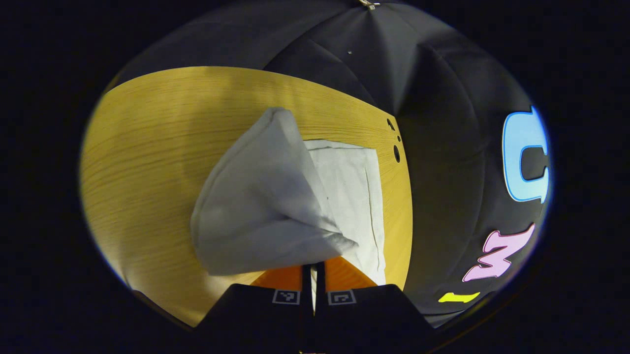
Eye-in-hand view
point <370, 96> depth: 53 centimetres.
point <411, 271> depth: 58 centimetres.
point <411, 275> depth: 58 centimetres.
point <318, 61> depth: 39 centimetres.
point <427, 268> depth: 50 centimetres.
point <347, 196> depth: 20 centimetres.
